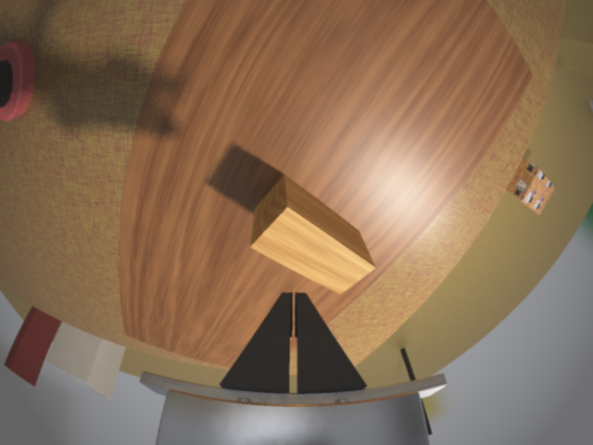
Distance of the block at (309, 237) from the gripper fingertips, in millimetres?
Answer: 57 millimetres
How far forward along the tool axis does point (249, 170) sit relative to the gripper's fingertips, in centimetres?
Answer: 10.6 centimetres
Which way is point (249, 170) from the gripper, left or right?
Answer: Left
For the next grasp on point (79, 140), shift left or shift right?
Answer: Left
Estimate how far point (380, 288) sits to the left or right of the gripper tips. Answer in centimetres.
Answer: Right by 11.6 centimetres
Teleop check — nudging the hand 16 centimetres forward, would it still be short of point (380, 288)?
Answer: No
